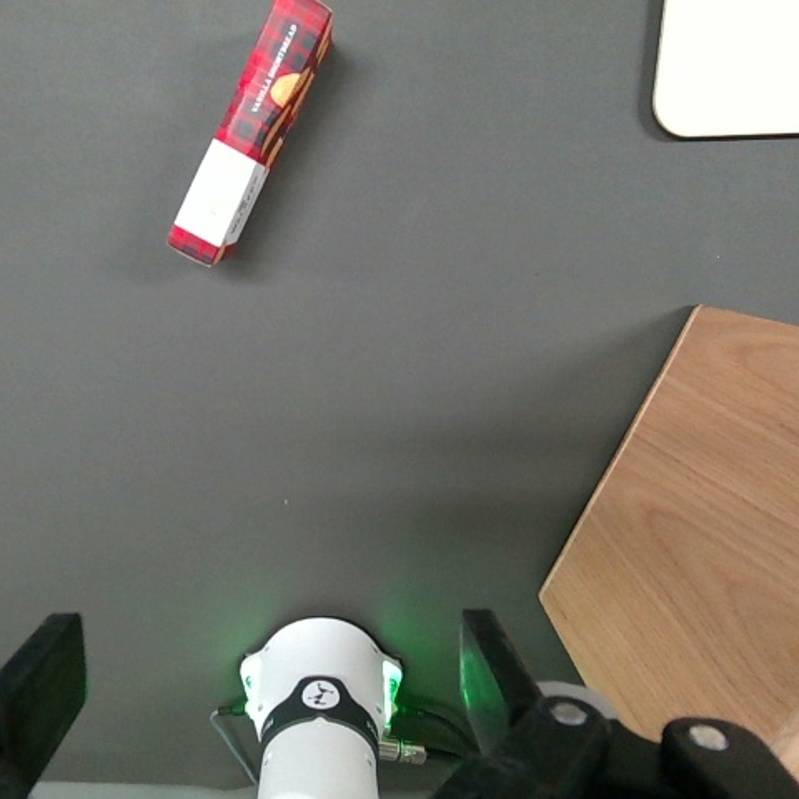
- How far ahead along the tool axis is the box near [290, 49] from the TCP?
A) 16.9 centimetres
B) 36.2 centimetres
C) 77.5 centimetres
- B) 36.2 centimetres
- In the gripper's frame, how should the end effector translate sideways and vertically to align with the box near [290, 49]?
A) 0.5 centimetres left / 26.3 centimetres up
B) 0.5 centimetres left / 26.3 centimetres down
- A) 0.5 centimetres left / 26.3 centimetres up
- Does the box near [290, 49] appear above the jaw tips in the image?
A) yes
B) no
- A) yes
